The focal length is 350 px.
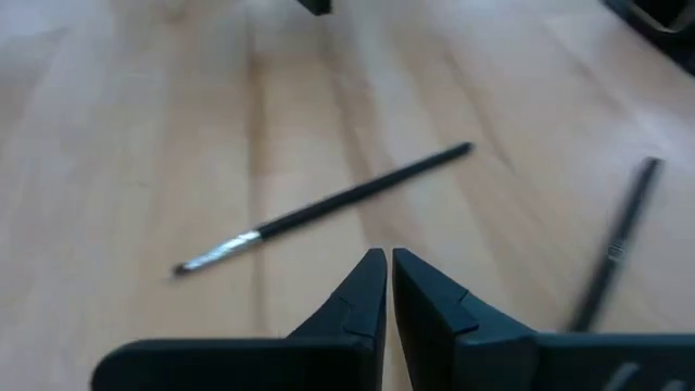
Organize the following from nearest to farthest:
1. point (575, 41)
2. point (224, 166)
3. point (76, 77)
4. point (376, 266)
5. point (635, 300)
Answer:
point (376, 266)
point (635, 300)
point (224, 166)
point (575, 41)
point (76, 77)

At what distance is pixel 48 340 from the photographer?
12.9 centimetres

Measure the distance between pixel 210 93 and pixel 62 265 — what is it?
4.48 inches

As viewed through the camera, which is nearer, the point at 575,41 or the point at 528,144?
the point at 528,144

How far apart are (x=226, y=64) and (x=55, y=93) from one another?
109 mm

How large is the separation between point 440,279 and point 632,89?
0.566 ft

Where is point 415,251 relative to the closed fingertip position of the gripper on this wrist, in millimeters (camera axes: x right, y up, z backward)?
(15, -1, -27)

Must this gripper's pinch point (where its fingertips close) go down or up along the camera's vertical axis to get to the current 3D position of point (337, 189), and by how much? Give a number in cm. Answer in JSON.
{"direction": "up", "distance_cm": 2.3}

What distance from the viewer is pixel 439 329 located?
0.213ft

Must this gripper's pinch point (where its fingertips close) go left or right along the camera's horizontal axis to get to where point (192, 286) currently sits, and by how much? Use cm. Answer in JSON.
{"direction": "left", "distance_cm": 7.2}

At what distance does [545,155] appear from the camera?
15.8 cm

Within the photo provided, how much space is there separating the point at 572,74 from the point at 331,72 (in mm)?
132

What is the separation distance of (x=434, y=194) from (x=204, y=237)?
100 mm

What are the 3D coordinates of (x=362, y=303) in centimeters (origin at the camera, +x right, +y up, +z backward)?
(0.2, -2.1, -7.0)

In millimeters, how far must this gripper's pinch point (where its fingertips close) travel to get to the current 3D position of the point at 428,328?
40

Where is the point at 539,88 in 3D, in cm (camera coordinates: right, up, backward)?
(9.9, 5.8, -18.3)

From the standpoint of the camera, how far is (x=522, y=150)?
0.161m

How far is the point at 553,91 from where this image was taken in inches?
7.11

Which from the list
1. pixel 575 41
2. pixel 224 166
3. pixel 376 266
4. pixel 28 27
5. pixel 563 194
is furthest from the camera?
pixel 28 27

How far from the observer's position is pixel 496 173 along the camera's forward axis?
0.507 feet

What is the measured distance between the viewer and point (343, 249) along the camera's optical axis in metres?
0.140

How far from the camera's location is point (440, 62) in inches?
7.97

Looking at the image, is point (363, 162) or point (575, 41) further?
point (575, 41)

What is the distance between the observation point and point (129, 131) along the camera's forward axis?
0.192 meters

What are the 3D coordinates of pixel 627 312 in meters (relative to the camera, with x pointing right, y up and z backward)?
(0.094, -0.038, -0.117)

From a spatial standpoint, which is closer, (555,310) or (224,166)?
(555,310)

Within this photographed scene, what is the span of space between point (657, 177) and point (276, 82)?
0.629ft
